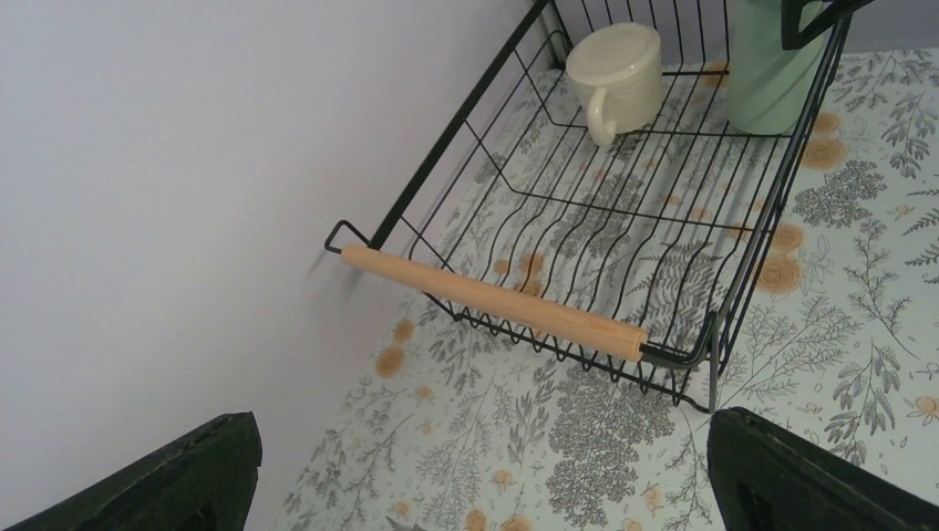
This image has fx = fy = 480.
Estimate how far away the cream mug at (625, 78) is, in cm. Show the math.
Physical span ≈ 9.0 cm
Edges: (578, 97), (660, 66)
Span in pixels = √((660 - 578)² + (97 - 66)²) = 88 px
Depth = focal length × physical span / span in pixels = 480 × 9.0 / 88 = 49.1 cm
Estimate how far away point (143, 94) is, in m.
0.354
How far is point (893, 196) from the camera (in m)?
0.420
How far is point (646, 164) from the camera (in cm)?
56.1
